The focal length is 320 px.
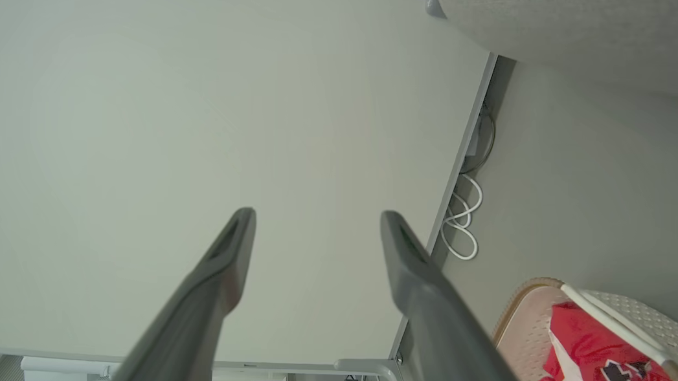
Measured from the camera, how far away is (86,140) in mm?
588

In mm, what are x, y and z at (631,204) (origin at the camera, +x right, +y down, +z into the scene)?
(413, 19, 454)

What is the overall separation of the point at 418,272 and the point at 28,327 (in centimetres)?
107.8

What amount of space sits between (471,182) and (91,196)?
0.870 metres

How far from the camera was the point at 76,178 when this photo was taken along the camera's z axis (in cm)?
61.1

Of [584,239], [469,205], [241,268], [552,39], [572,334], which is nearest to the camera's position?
[241,268]

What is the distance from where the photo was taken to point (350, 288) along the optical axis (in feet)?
2.746

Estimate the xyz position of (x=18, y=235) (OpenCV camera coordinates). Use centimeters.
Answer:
(-70.7, 9.9, 63.1)

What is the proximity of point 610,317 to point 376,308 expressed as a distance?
628mm

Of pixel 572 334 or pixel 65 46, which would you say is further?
pixel 65 46

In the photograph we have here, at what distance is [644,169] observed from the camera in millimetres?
443

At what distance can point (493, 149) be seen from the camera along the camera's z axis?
0.750m

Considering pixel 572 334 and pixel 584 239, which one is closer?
pixel 572 334

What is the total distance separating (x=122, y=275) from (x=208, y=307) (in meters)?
0.818

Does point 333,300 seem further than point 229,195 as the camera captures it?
Yes

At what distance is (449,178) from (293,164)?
1.215 ft

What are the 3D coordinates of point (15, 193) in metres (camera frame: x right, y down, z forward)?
(-0.673, 0.005, 0.599)

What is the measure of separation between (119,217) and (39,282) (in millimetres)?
276

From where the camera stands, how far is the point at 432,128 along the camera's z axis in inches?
27.97

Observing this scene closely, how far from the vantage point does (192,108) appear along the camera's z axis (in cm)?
60.4

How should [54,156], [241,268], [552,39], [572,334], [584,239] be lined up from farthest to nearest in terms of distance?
[54,156]
[584,239]
[572,334]
[552,39]
[241,268]

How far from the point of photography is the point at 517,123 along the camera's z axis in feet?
2.256

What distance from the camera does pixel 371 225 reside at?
77.2cm
